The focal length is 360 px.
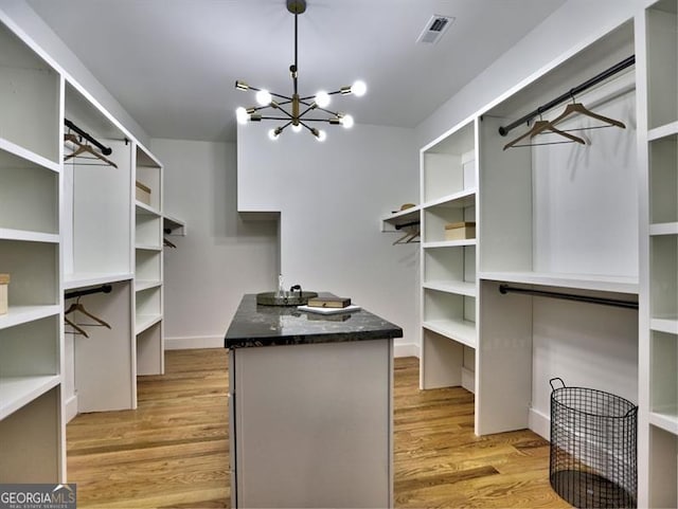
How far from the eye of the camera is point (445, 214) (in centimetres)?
306

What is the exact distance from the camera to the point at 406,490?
1.77 meters

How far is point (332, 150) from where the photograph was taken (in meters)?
3.98

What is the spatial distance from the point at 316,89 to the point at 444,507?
3.08 m

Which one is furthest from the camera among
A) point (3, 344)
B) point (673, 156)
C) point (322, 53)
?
point (322, 53)

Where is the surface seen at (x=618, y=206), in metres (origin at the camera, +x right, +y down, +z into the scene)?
(1.38, -0.24, 1.78)

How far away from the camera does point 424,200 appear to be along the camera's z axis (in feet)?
10.1

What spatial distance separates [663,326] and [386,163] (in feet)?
10.6

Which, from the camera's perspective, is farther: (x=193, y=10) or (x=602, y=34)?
(x=193, y=10)

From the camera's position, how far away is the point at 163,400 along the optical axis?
2.88m

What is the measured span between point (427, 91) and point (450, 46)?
28.1 inches

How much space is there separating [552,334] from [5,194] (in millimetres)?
2902

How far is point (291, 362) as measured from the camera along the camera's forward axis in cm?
136

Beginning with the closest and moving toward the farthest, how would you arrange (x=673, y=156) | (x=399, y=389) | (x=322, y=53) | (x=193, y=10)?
(x=673, y=156) → (x=193, y=10) → (x=322, y=53) → (x=399, y=389)

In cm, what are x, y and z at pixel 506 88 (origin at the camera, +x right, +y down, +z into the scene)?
(121, -120, 259)

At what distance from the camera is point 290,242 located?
3.86m

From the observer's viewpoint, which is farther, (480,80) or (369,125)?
(369,125)

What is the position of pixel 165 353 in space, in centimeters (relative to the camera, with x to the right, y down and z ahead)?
(-203, 117, 421)

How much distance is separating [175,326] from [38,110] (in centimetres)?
329

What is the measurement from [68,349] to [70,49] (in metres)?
2.12

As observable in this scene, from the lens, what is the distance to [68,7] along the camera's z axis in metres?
2.10

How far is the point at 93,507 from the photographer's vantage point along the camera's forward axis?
164 centimetres
